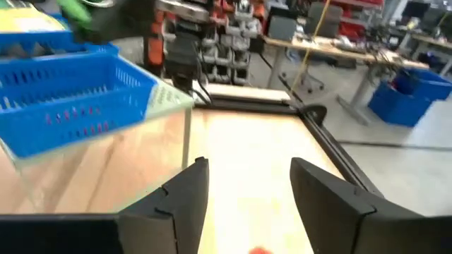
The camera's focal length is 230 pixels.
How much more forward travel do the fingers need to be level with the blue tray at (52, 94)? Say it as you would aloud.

seventeen centimetres

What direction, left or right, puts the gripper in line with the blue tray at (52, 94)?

left

